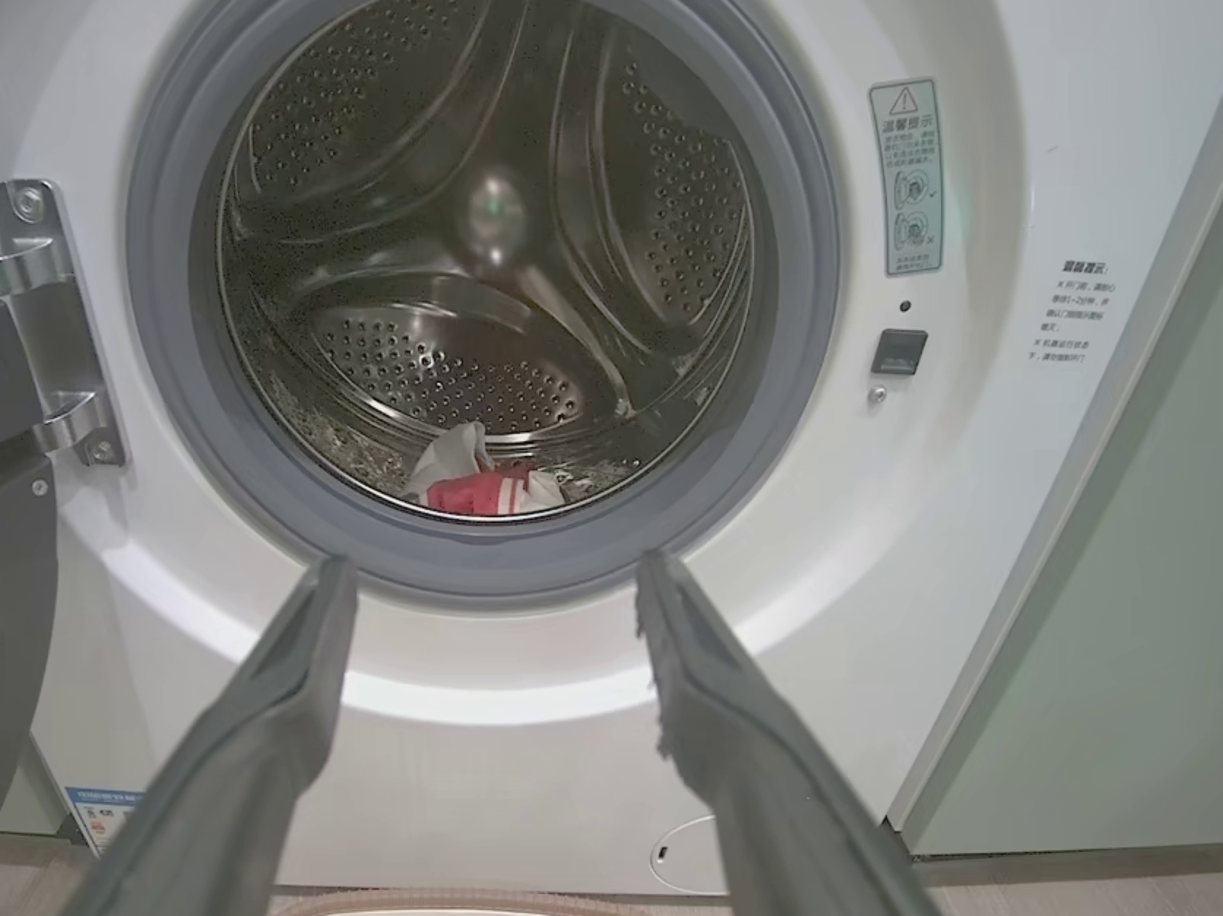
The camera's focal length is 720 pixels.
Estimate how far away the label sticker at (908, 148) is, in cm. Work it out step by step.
Actual span ≈ 8.1 cm
Edges: (902, 82), (920, 270)
Span in the image = √((920 - 902)² + (270 - 82)²) = 189 px
Depth = focal length × actual span / span in the image = 720 × 8.1 / 189 = 30.9 cm
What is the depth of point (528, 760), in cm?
49.2
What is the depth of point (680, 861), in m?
0.557
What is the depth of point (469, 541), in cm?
45.9
